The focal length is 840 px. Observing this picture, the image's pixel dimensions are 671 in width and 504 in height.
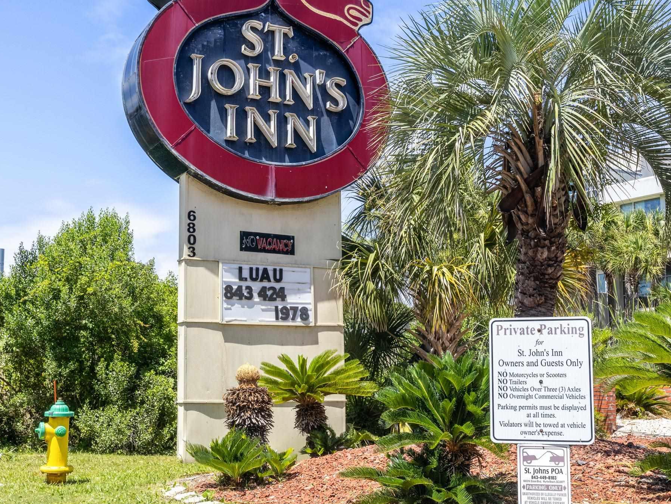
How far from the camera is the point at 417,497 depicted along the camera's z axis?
8248 mm

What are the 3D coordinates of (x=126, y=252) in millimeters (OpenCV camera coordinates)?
(-4999, 23, 19884)

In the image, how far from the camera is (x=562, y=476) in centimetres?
698

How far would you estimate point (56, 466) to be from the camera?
35.7 feet

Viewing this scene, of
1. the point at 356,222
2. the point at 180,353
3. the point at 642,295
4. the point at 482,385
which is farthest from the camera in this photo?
the point at 642,295

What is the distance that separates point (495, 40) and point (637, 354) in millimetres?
4239

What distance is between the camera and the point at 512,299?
14800mm

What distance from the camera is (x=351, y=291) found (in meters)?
15.3

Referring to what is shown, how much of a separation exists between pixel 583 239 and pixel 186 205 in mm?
7872

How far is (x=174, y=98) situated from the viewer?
13944 mm

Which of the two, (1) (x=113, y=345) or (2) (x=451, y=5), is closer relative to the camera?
(2) (x=451, y=5)

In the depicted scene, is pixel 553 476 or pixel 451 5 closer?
pixel 553 476

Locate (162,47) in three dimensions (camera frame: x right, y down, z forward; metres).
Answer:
(-2.92, -3.44, 13.97)

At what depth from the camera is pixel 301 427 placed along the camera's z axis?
12.5m

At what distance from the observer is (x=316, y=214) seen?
15507 millimetres

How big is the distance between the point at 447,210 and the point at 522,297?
153 cm

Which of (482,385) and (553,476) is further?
(482,385)

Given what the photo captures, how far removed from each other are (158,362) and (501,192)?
932 cm

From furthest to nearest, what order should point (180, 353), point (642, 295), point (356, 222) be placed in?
point (642, 295), point (356, 222), point (180, 353)

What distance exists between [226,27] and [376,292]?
5.45 metres

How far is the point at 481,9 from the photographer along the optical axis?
415 inches

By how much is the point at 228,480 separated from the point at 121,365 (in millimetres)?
7020

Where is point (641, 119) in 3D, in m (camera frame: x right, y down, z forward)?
(3.88, -1.68, 10.81)
